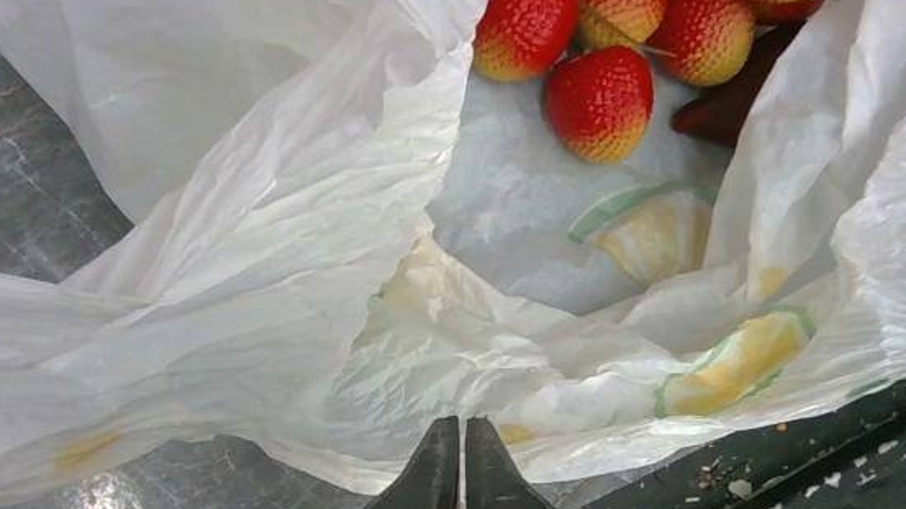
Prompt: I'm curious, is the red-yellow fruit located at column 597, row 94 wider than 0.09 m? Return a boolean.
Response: False

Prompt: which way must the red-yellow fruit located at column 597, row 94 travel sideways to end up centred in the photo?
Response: Left.

